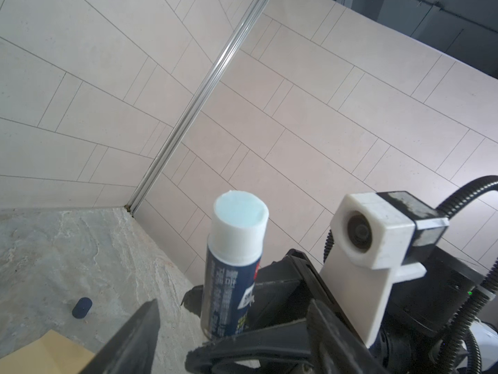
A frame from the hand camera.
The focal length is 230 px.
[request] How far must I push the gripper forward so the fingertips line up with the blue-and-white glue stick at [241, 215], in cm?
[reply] 1.9 cm.
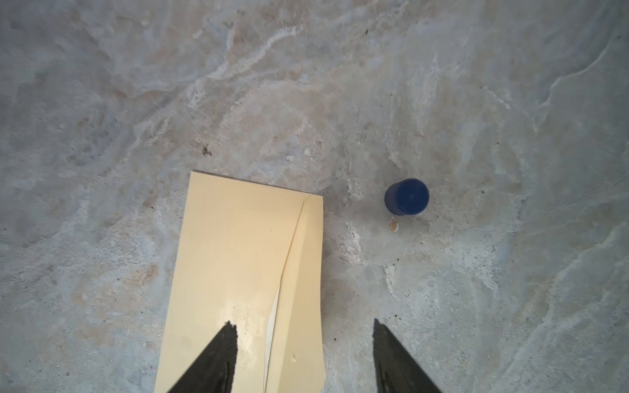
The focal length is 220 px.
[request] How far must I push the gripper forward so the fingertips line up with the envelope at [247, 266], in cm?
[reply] 9.2 cm.
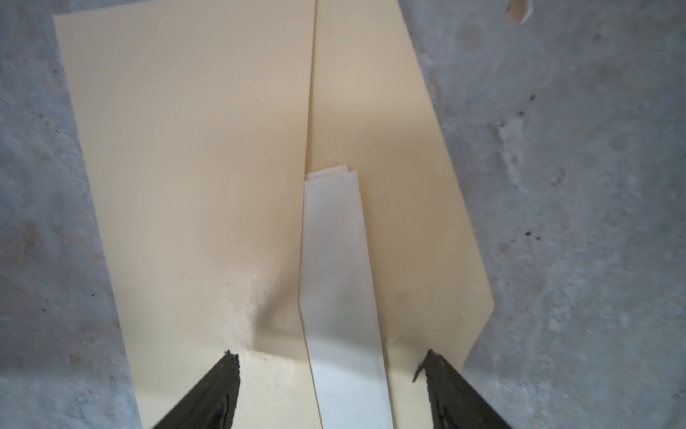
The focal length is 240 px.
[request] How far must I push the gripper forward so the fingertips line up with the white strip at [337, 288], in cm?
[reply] 1.9 cm.
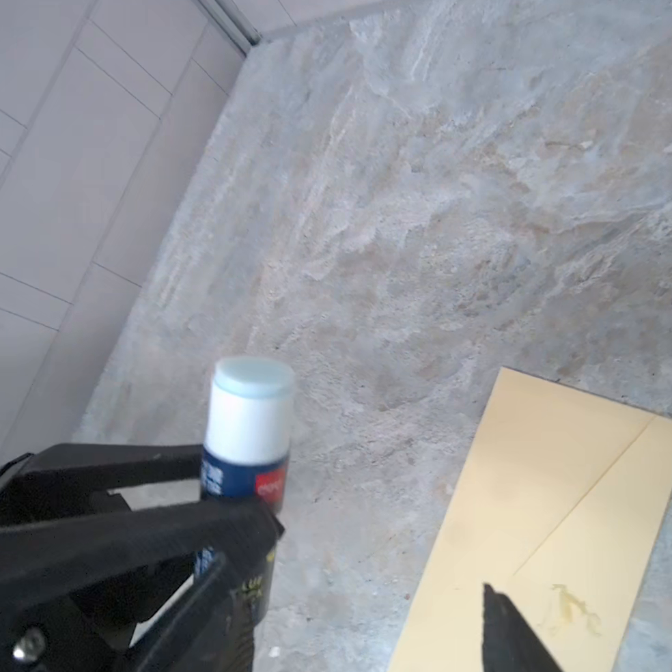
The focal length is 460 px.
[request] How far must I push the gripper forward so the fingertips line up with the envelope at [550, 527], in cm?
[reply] 13.5 cm.
